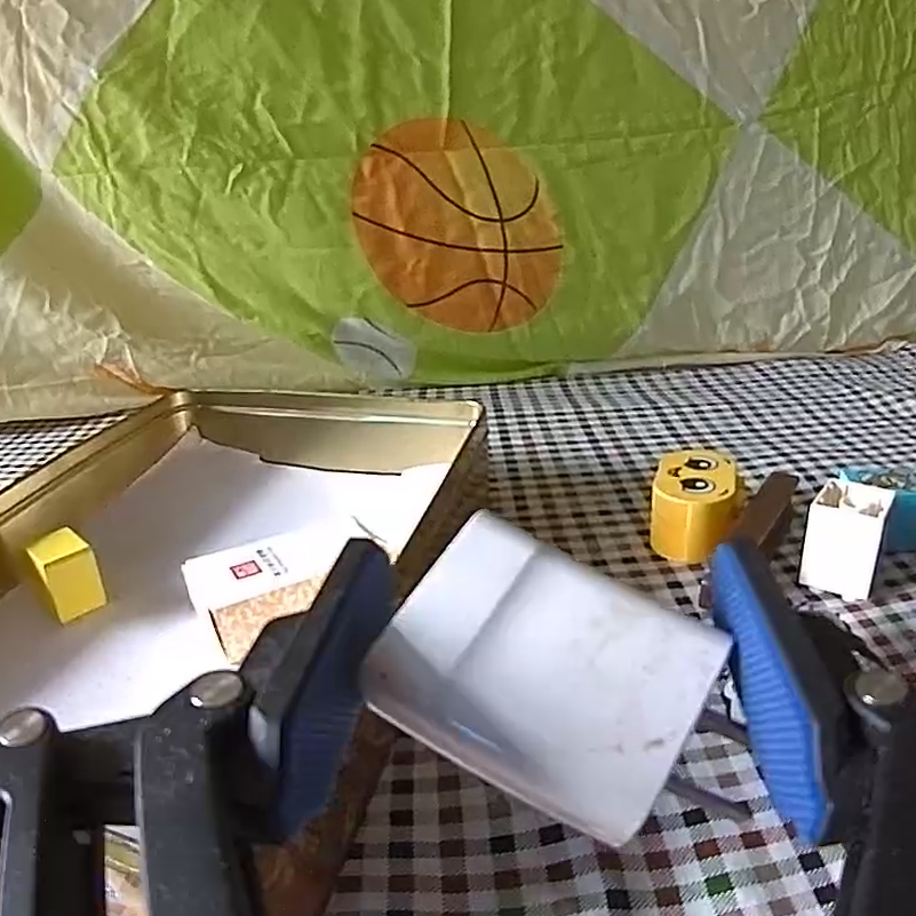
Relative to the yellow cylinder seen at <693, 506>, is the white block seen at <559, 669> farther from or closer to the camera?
closer
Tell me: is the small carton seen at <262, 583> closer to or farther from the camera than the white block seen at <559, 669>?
farther
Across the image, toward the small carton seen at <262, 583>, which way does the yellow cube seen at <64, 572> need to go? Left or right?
right
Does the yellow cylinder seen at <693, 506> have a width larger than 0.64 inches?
yep
